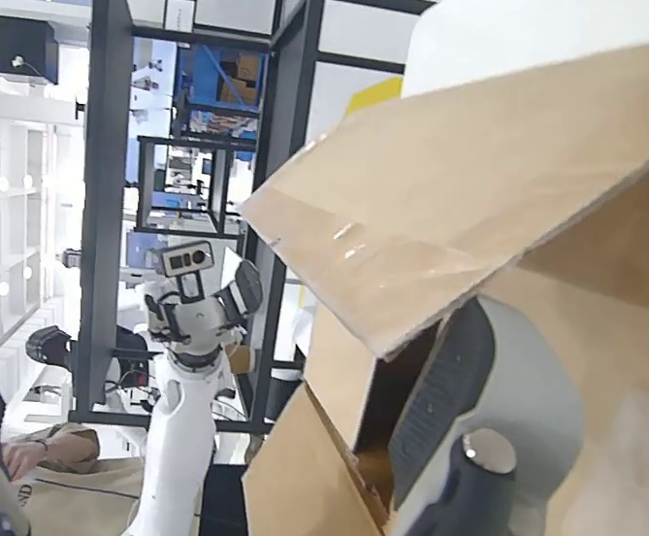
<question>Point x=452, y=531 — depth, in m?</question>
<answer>Depth: 0.068m.</answer>
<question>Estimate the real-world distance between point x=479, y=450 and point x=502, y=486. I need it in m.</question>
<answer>0.006m or so.</answer>
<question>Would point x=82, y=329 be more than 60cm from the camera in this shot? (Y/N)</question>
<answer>Y</answer>
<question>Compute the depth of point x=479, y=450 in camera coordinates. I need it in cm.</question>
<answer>Depth: 7.7cm.</answer>
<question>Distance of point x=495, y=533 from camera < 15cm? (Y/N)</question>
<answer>Y</answer>
